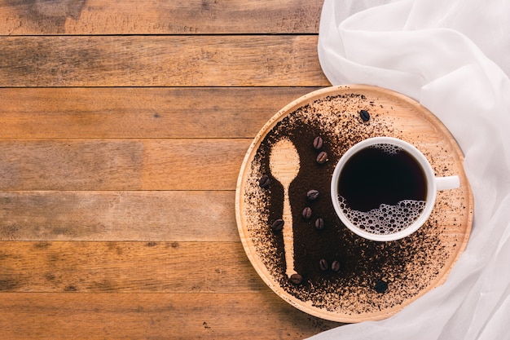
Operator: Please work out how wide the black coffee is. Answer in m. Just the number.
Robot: 0.072
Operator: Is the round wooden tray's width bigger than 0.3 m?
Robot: No.
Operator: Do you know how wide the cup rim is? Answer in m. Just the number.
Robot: 0.083
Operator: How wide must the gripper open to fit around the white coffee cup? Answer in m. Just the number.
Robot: 0.083
